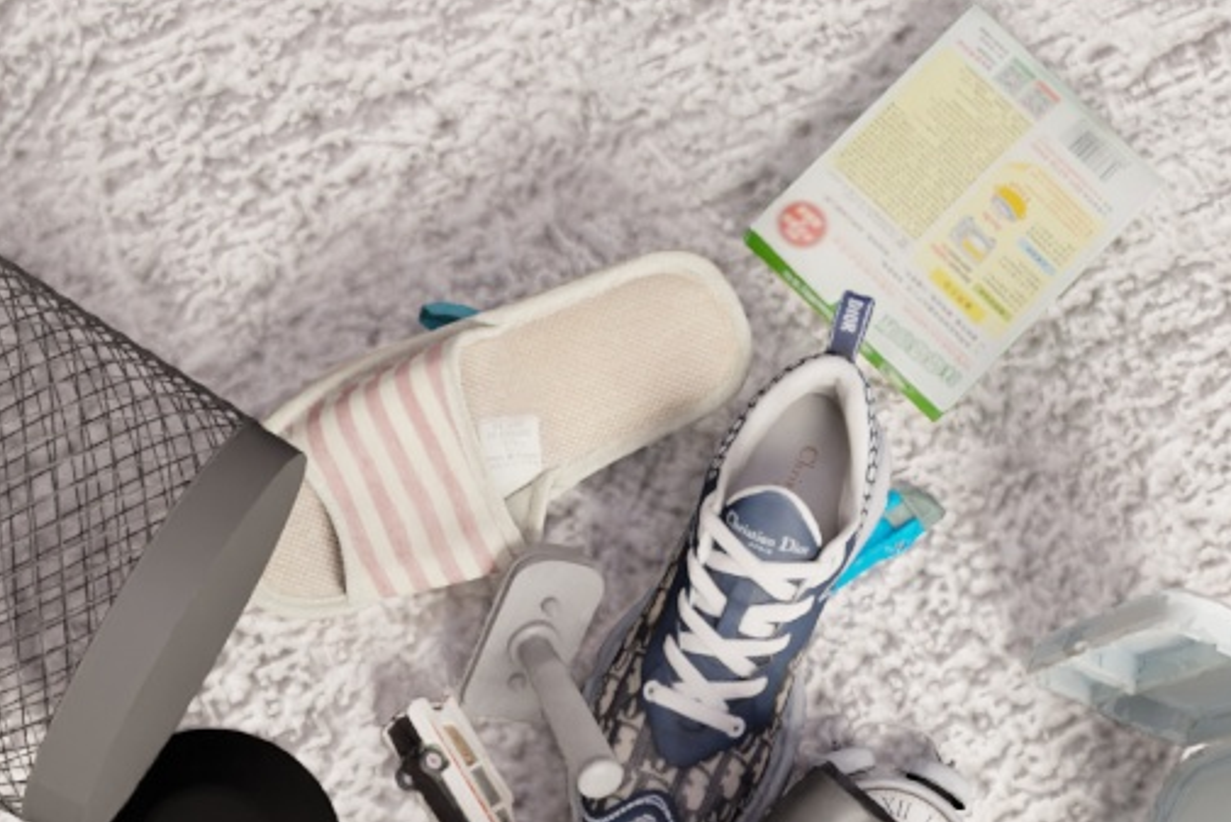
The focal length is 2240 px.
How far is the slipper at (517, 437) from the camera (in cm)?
100.8
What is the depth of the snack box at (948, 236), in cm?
109.6
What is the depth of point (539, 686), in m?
0.955
